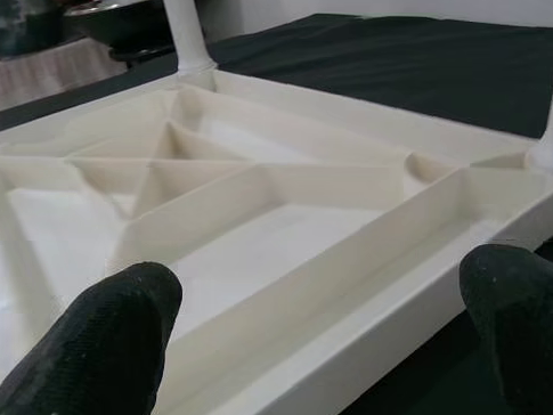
[request] Does the camera see the point at (74,404) at a greater distance than the point at (487,292)? Write 1 for yes and 0 for no.
[reply] 0
[request] Give the 3D distance separating the point at (153,320) and the point at (422,163). Report lengths in centimetres. A rough figure will do.
[reply] approximately 21 cm
[request] Depth check: which is nearer the camera, the point at (422,163) or the point at (153,320)?
[reply] the point at (153,320)
